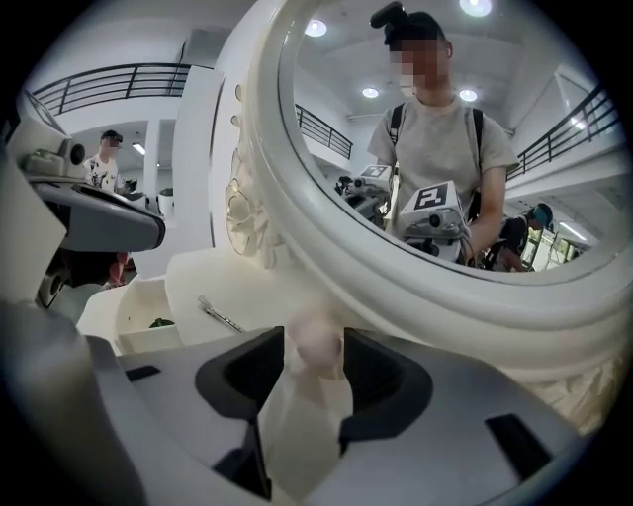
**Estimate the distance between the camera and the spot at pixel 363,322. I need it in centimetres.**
9.7

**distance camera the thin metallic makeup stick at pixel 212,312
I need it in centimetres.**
13.7

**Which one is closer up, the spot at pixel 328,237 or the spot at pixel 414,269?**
spot at pixel 414,269

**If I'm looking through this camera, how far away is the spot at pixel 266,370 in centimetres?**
7.1

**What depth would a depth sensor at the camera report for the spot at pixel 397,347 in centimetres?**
5.9

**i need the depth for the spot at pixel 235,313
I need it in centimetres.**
14.6

